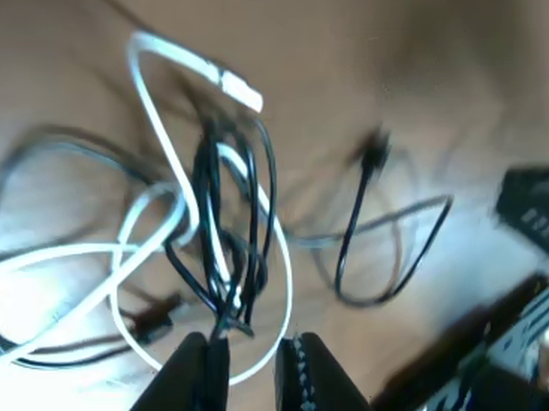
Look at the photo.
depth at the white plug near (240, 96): 257 mm
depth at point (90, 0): 198 mm
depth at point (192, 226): 251 mm
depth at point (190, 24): 230 mm
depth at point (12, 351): 208 mm
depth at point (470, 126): 416 mm
